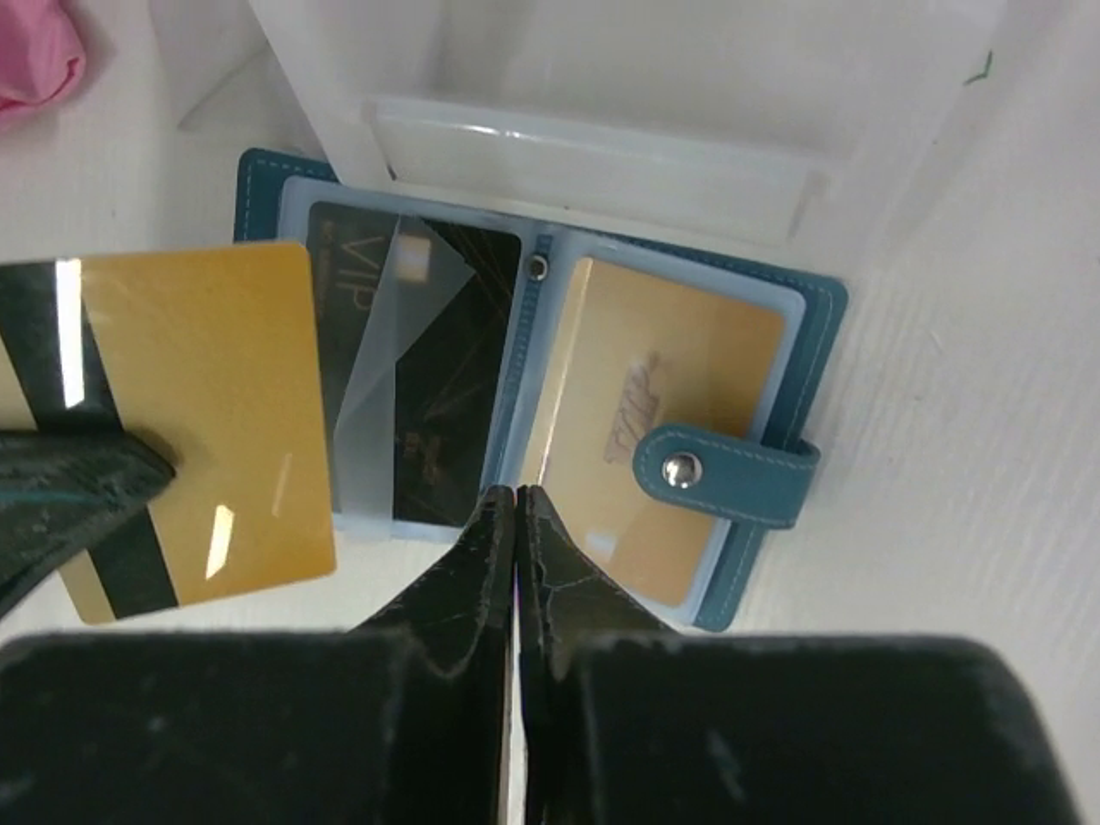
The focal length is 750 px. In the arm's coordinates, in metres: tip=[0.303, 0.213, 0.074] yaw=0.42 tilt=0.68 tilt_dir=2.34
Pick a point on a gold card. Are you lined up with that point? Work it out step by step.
Gold card: at (148, 344)
Where the gripper would land if lowered straight down: (571, 426)
Error right in the picture ≈ -0.056 m
Error up in the picture ≈ 0.034 m
Picture right, in the arm's axes = (cos(yaw), sin(yaw)) = (cos(0.42), sin(0.42)) = (0.913, 0.408)
Picture up, in the arm's axes = (-sin(yaw), cos(yaw)) = (-0.408, 0.913)
Move = error right · picture right + error up · picture up = -0.056 · (0.913, 0.408) + 0.034 · (-0.408, 0.913) = (-0.065, 0.008) m
Goal = tip + move = (0.303, 0.213) + (-0.065, 0.008) = (0.238, 0.221) m
Length of the move = √((-0.065)² + 0.008²) = 0.065 m
Lined up (within 0.02 m)? 0.065 ≥ 0.02, so no
